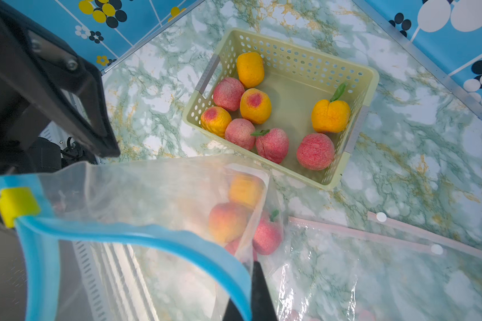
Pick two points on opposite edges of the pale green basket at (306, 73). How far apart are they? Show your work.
Actual size ≈ 29.6 cm
Edge pixels: (207, 67), (358, 134)
Size in pixels = √((358 − 207)² + (134 − 67)²) = 165 px
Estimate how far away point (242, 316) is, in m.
0.063
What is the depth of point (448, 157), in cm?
35.0
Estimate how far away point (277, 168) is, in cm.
32.0
